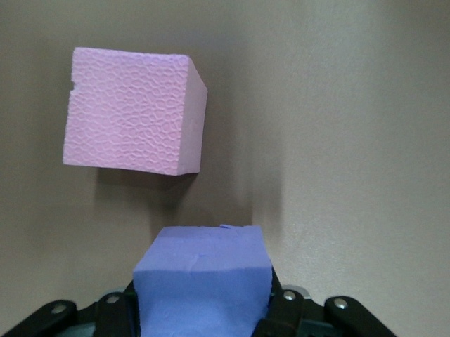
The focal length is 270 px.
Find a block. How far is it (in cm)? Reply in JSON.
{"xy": [138, 103], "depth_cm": 13.6}
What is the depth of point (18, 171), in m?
0.206
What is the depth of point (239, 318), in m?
0.118
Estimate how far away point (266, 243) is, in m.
0.193
